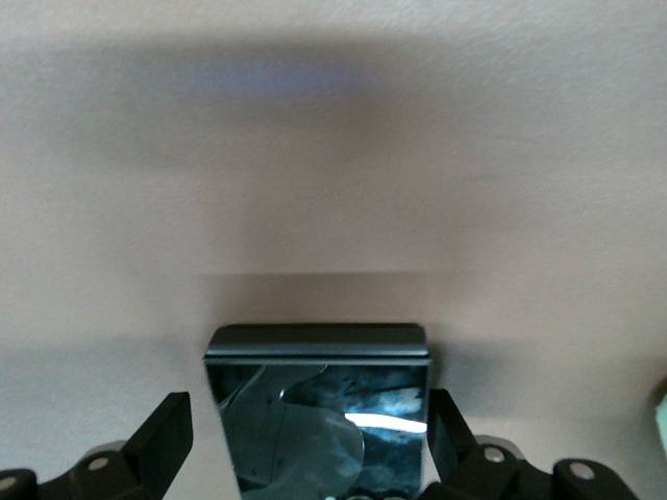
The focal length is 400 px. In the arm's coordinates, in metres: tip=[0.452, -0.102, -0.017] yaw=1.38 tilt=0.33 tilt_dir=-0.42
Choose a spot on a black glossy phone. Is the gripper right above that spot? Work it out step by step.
Black glossy phone: at (318, 417)
Going straight down, the gripper lands at: (309, 398)
Error right in the image: about 0.007 m
Error up in the image: about 0.017 m, after correcting for the viewing angle (in raw pixels, the point is below the landing spot)
Image right, in the arm's axes = (cos(yaw), sin(yaw)) = (cos(1.38), sin(1.38)) = (0.190, 0.982)
Image up, in the arm's axes = (-sin(yaw), cos(yaw)) = (-0.982, 0.190)
Move = error right * image right + error up * image up = 0.007 * (0.190, 0.982) + 0.017 * (-0.982, 0.190) = (-0.015, 0.010) m
New position = tip + move = (0.452, -0.102) + (-0.015, 0.010) = (0.437, -0.092) m
Distance to move = sqrt((-0.015)^2 + 0.010^2) = 0.018 m
Lined up (within 0.02 m)? 0.018 < 0.02, so yes
